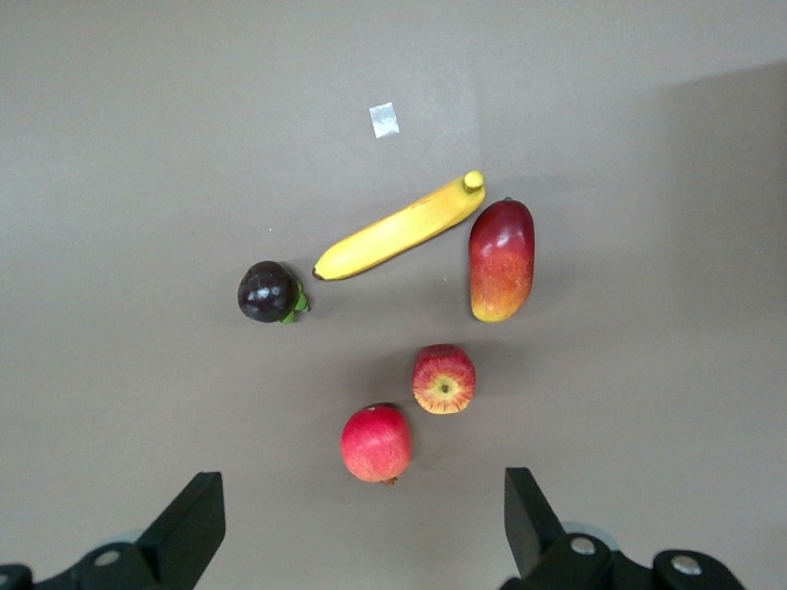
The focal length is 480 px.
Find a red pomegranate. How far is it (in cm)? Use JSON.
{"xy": [378, 444], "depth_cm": 48.4}
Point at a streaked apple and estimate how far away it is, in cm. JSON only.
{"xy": [443, 380], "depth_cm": 46.6}
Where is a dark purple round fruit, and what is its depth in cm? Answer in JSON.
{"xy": [268, 291], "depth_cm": 46.5}
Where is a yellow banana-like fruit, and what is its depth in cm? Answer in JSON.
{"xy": [400, 229], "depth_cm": 46.1}
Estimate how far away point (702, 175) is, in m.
0.47
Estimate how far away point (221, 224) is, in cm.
50.6
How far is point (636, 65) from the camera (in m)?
0.45
